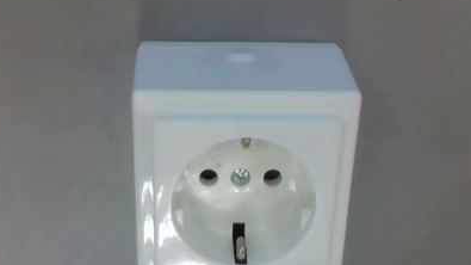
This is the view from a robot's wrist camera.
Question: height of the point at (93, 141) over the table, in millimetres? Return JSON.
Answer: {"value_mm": 0}

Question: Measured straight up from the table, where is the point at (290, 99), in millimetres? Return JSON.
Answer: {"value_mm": 51}

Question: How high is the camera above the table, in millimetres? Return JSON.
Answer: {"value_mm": 228}

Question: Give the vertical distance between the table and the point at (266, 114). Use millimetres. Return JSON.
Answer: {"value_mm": 53}

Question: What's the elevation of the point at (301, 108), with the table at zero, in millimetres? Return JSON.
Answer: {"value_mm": 52}

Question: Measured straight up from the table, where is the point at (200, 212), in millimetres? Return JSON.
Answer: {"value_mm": 39}

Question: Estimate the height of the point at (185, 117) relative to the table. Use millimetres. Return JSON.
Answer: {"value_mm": 52}

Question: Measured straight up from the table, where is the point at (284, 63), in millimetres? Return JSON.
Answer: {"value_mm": 26}

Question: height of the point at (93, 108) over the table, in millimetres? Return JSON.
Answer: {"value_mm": 0}

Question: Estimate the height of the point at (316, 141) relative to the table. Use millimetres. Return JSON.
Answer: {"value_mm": 53}

